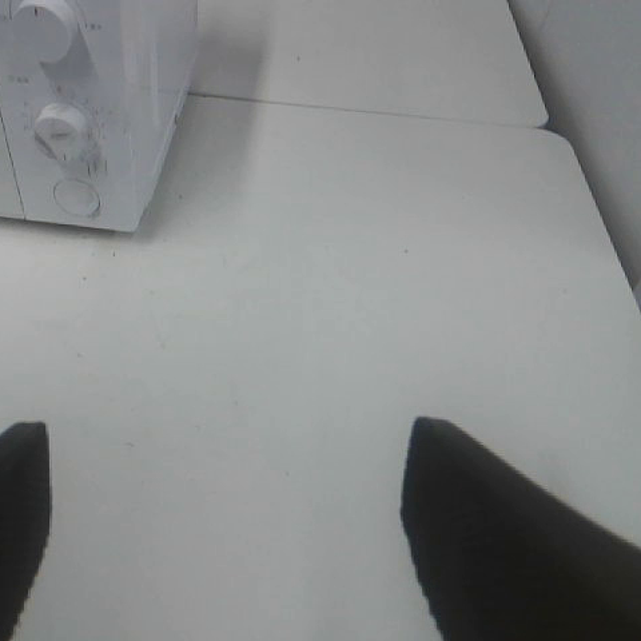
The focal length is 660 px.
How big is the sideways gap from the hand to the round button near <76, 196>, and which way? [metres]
0.11 to the left
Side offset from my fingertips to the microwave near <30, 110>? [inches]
5 to the left
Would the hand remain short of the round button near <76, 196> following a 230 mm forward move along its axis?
yep
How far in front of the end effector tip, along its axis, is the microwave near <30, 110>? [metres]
0.39
